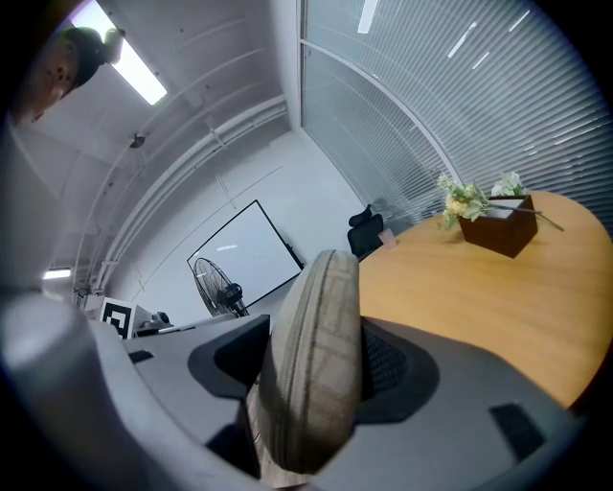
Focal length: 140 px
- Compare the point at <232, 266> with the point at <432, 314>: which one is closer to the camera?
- The point at <432, 314>, by the look of it.
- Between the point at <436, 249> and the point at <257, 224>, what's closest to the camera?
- Closer: the point at <436, 249>
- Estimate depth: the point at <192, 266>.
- I'd say 147 cm.
